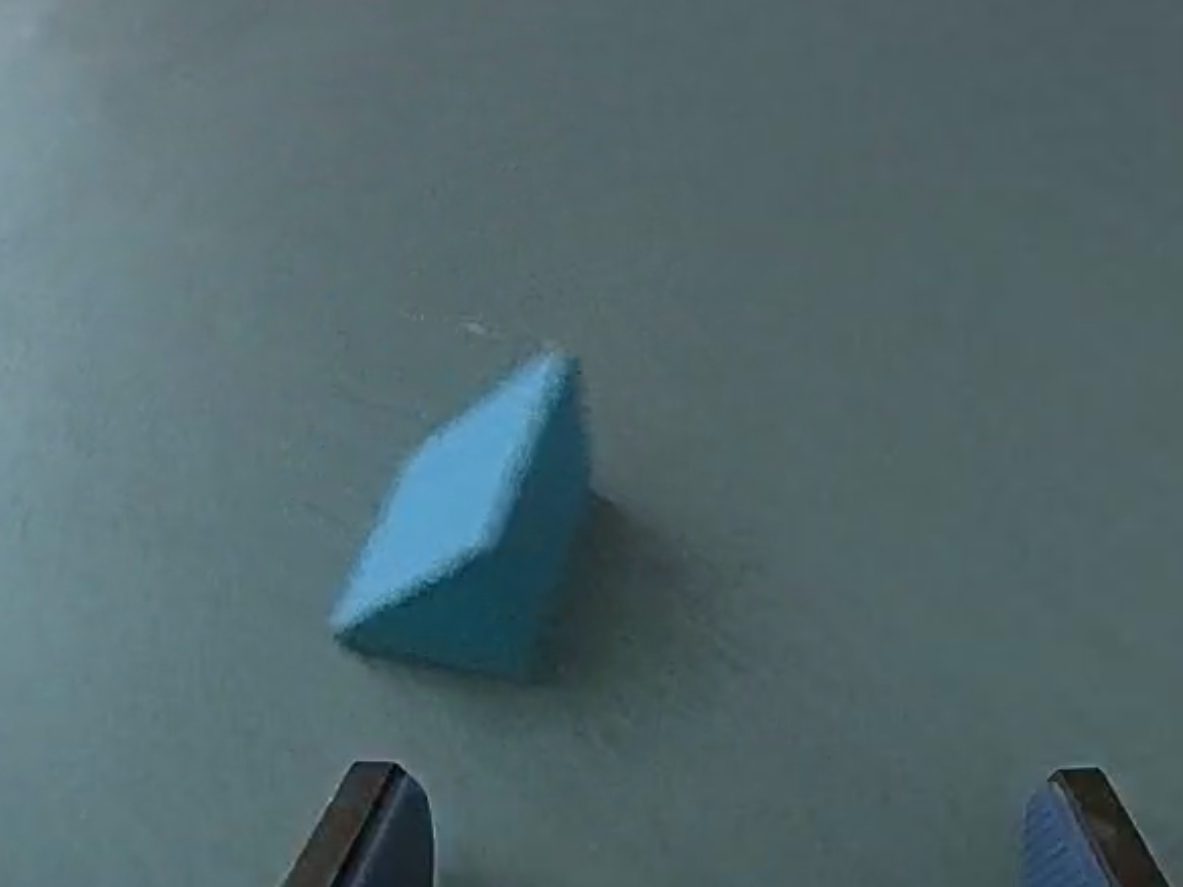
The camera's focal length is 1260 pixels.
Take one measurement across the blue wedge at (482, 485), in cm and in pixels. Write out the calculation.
Real size ≈ 3.7 cm
Endpoints: (430, 670), (517, 365)
Size in the image = √((517 − 430)² + (670 − 365)²) = 317 px
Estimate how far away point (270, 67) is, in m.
0.237
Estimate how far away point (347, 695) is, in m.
0.144
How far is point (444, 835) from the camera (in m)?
0.132
